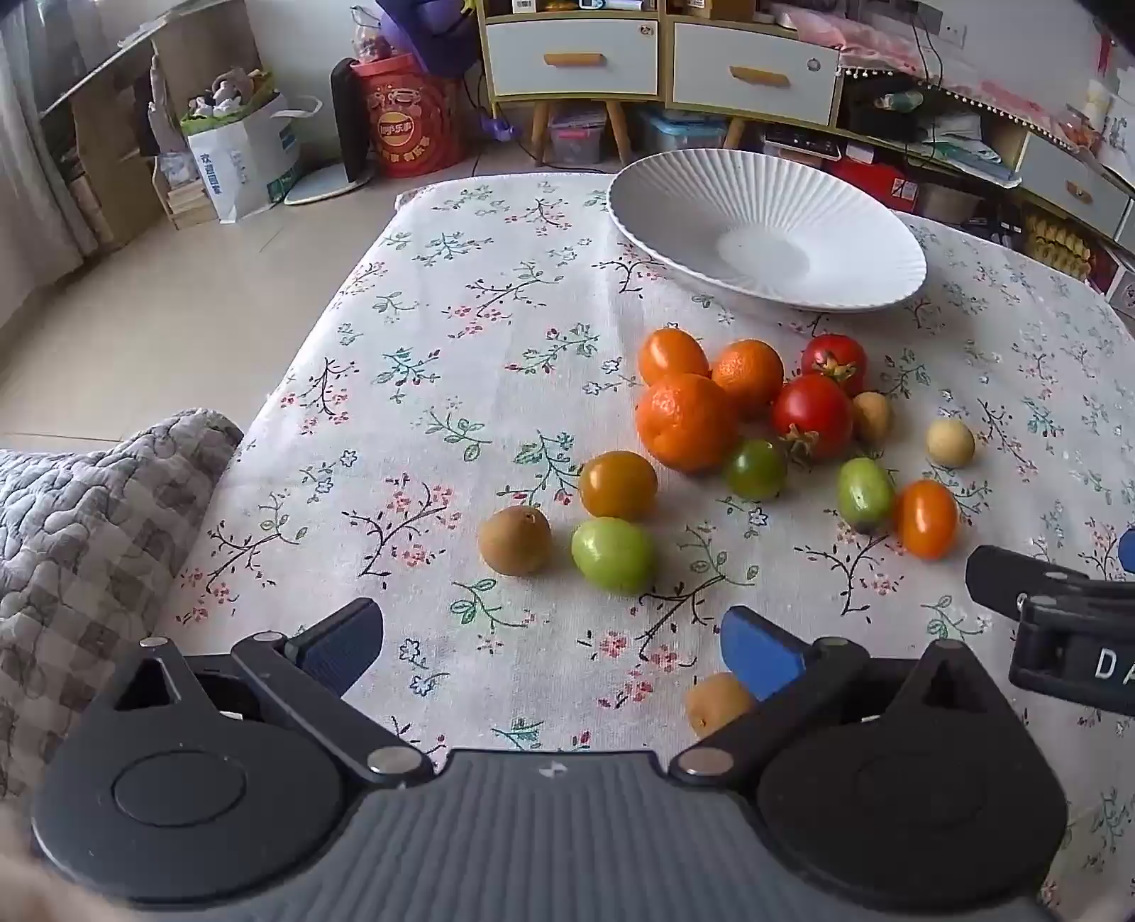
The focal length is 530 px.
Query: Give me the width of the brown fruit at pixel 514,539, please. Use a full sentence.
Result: The brown fruit at pixel 514,539 is roughly 2.8 cm across.
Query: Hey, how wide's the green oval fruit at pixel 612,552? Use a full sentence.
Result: To grasp the green oval fruit at pixel 612,552, the gripper must open about 3.0 cm.
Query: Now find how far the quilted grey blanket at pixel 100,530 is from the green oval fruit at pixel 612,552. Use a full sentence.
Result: A straight line from the green oval fruit at pixel 612,552 to the quilted grey blanket at pixel 100,530 would be 23.7 cm long.
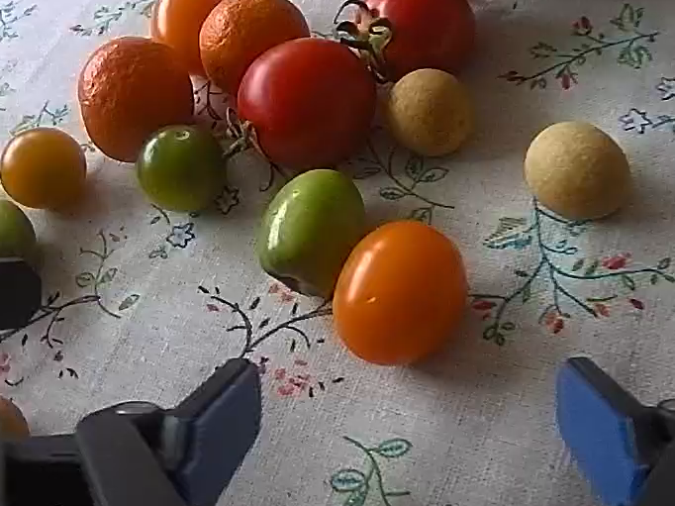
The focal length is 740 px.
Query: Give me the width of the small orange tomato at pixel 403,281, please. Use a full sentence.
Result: The small orange tomato at pixel 403,281 is roughly 2.9 cm across.
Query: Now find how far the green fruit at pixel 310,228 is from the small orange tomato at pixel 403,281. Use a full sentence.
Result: A straight line from the small orange tomato at pixel 403,281 to the green fruit at pixel 310,228 would be 3.0 cm long.
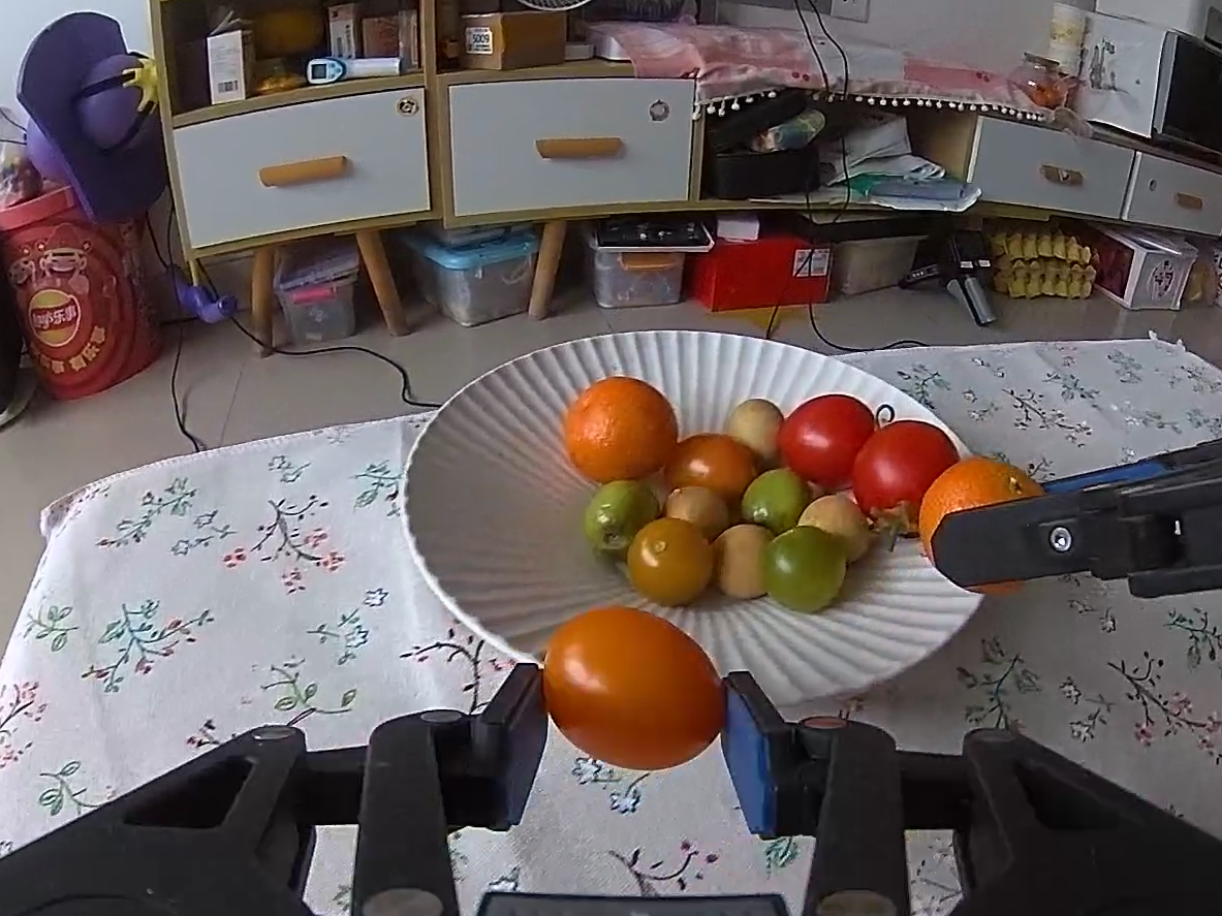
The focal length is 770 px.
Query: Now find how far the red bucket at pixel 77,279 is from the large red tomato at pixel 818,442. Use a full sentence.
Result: A straight line from the large red tomato at pixel 818,442 to the red bucket at pixel 77,279 would be 114.7 cm long.
